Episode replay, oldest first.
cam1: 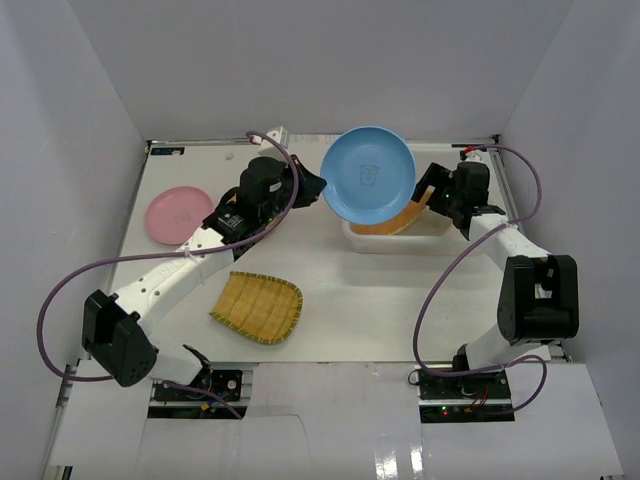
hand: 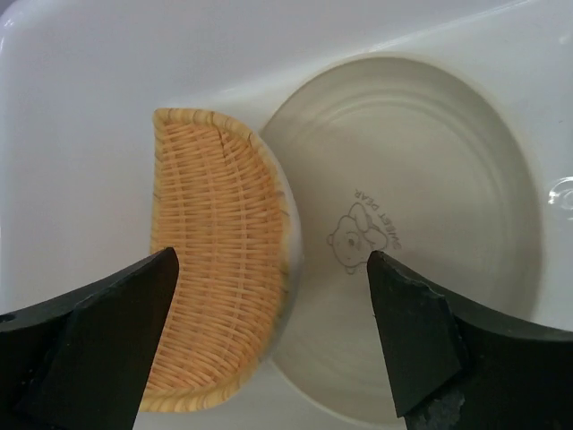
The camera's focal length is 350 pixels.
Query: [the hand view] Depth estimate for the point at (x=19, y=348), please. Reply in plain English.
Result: 62 mm, roughly.
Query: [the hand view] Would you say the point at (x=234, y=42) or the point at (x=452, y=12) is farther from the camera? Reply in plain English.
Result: My answer is the point at (x=234, y=42).
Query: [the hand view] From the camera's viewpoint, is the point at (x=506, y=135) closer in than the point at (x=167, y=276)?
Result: No
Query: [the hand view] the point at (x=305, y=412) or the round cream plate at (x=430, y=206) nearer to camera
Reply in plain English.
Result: Pretty sure it's the round cream plate at (x=430, y=206).
